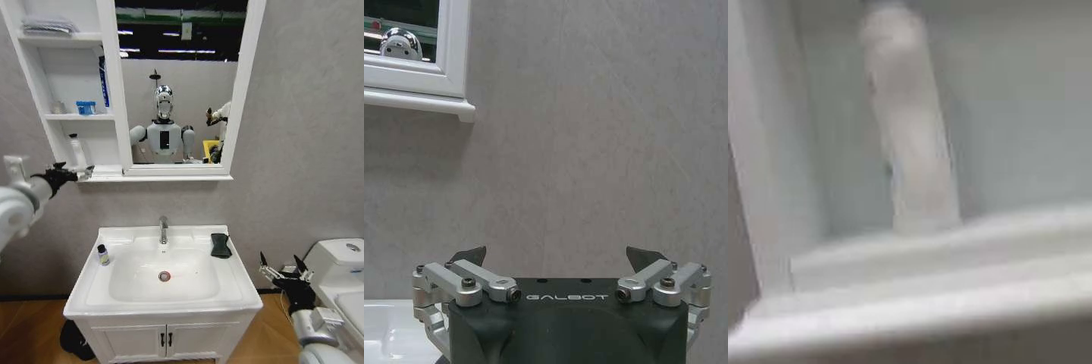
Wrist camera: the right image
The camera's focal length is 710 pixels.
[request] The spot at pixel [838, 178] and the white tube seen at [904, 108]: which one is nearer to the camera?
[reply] the white tube seen at [904, 108]
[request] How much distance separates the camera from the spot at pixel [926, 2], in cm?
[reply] about 50.5 cm
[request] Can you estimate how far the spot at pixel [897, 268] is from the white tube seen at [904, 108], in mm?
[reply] about 100 mm
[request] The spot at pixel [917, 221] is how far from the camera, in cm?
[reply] about 45.9 cm
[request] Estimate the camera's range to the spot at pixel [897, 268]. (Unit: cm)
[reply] about 43.6 cm
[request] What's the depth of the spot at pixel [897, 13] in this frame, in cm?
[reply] about 44.7 cm
